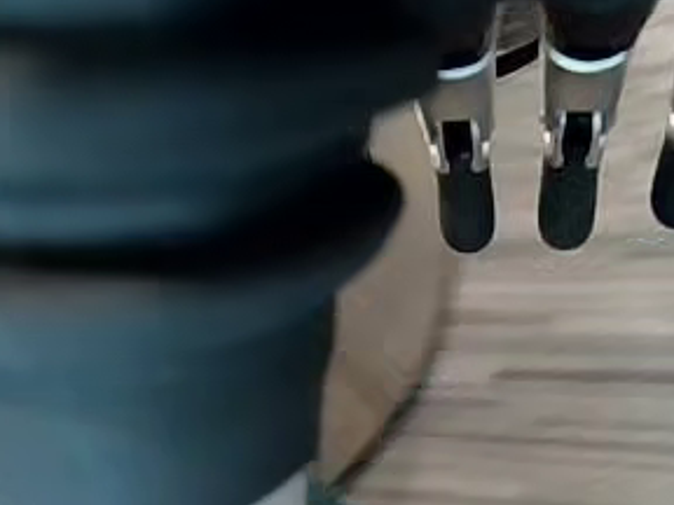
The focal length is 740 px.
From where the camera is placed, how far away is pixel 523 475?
2.198 ft

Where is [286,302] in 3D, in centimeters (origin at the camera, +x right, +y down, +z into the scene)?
(-0.5, 0.5, 6.9)

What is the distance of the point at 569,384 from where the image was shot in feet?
2.30

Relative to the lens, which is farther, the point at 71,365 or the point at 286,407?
the point at 286,407

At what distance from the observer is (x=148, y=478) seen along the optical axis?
0.08 metres

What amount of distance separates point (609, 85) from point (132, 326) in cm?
11.6

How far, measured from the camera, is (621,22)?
0.12 m

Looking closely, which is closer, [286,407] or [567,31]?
[286,407]

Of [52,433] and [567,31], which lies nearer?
[52,433]

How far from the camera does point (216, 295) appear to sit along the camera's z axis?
0.207 ft

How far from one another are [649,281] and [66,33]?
75.2cm

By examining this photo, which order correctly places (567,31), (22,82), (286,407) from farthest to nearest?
(567,31) > (286,407) > (22,82)

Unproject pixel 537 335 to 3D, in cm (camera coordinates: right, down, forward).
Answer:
(20.8, 8.5, 74.5)

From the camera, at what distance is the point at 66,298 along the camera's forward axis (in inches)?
2.41

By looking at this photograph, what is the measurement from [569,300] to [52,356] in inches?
29.08

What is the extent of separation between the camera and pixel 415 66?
0.07 m

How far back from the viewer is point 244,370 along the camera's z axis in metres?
0.07

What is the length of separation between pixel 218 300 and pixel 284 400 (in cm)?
2.6

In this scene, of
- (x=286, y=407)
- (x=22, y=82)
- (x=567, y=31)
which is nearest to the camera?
(x=22, y=82)

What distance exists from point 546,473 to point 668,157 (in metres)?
0.56

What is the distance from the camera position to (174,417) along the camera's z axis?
72 mm

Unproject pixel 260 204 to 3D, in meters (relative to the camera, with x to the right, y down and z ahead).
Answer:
(-0.006, -0.004, 0.064)
